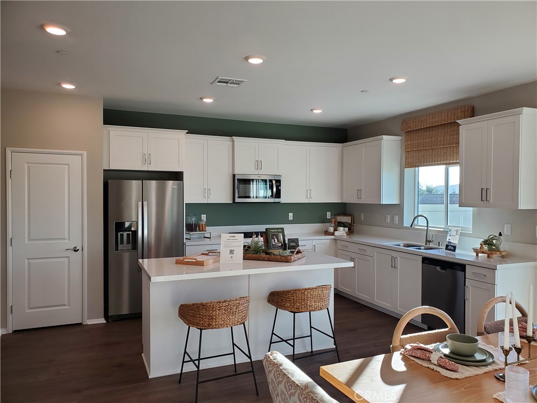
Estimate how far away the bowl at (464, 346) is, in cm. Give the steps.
Opposite edges: (446, 342), (478, 347)
True size ≈ 16.6 cm
Apparent size = √((478 - 446)² + (347 - 342)²) = 32 px
Focal length ≈ 400 px
Depth = focal length × true size / apparent size = 400 × 16.6 / 32 = 207.5 cm
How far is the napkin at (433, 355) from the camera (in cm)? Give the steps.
Opposite edges: (402, 349), (458, 368)
True size ≈ 29.0 cm
Apparent size = √((458 - 402)² + (368 - 349)²) = 59 px
Depth = focal length × true size / apparent size = 400 × 29.0 / 59 = 196.6 cm
